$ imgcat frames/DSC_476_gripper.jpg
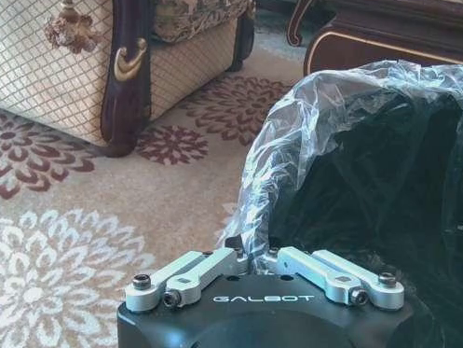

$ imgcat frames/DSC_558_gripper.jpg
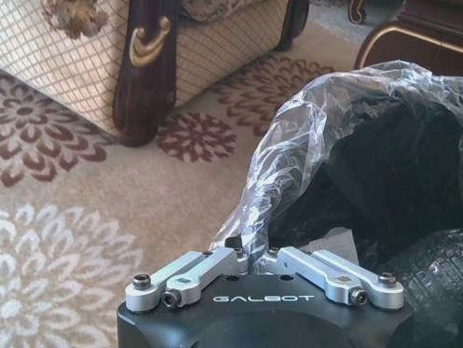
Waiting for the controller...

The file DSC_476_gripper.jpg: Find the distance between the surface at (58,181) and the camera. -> That's 90.4 cm.
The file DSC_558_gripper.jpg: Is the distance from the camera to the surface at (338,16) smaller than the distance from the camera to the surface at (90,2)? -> No
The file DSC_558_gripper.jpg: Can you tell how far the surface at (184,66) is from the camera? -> I'd say 92.1 cm.
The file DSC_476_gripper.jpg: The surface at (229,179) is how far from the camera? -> It's about 99.6 cm away.
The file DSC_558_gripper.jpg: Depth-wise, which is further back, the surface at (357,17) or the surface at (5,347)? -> I think the surface at (357,17).
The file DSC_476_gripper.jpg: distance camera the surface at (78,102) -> Approximately 88.1 cm.
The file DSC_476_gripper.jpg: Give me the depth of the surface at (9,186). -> Looks like 86.7 cm.
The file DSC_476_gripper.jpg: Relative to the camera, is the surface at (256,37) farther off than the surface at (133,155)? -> Yes
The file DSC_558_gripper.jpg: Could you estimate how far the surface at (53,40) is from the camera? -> Around 79.8 cm.
